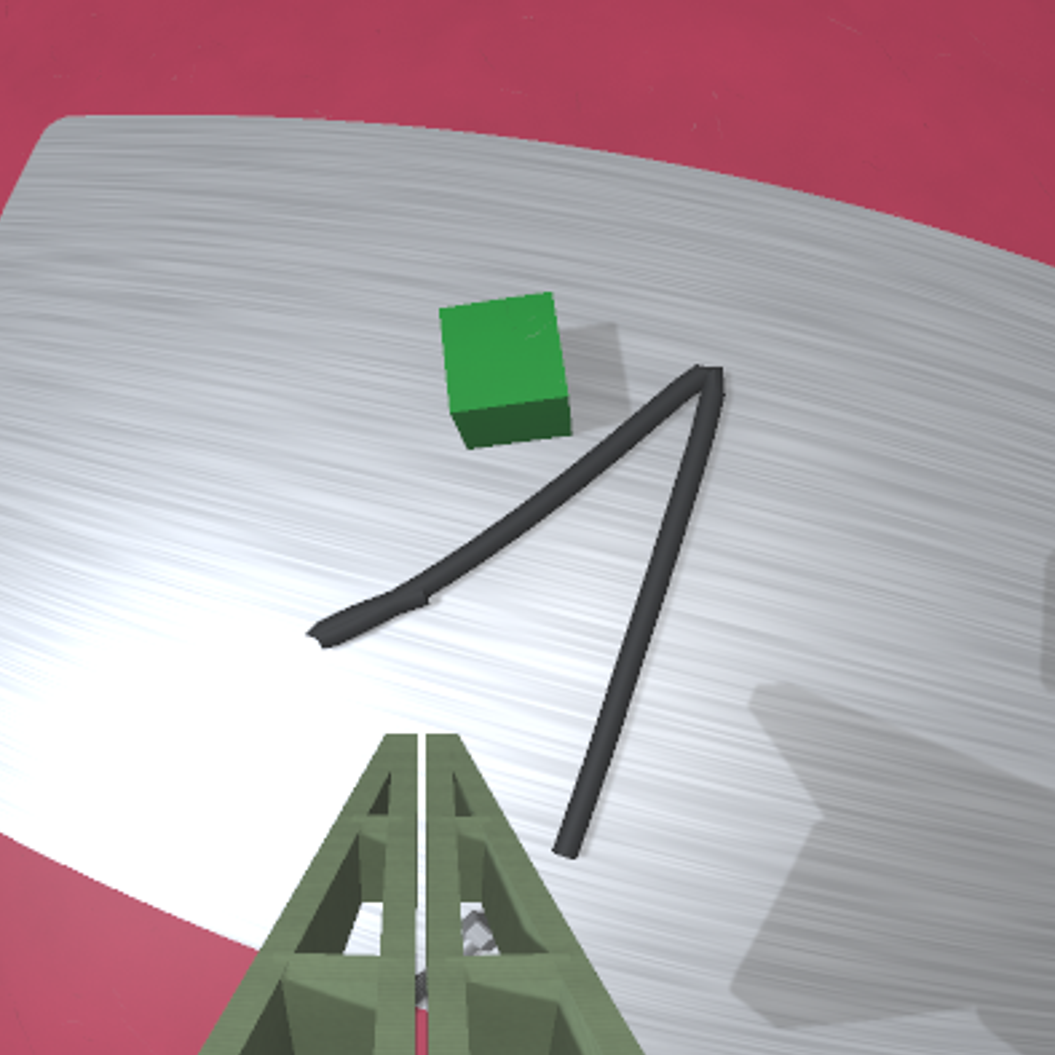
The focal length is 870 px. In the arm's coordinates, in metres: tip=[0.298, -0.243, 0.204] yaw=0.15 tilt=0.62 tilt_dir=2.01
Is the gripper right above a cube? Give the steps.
Cube: pixel (504, 370)
Going straight down, the gripper lands at: (508, 739)
Gap right in the picture ~ 0.003 m
Gap up in the picture ~ 0.086 m
Picture right, in the arm's axes = (cos(yaw), sin(yaw)) = (cos(0.15), sin(0.15)) = (0.989, 0.149)
Picture up, in the arm's axes = (-sin(yaw), cos(yaw)) = (-0.149, 0.989)
Move = gap right * picture right + gap up * picture up = 0.003 * (0.989, 0.149) + 0.086 * (-0.149, 0.989) = (-0.010, 0.086) m
Target = tip + move = (0.298, -0.243) + (-0.010, 0.086) = (0.288, -0.157) m
Distance to move = sqrt((-0.010)**2 + 0.086**2) = 0.087 m
Lined up (within 0.02 m)? 0.087 >= 0.02, so no
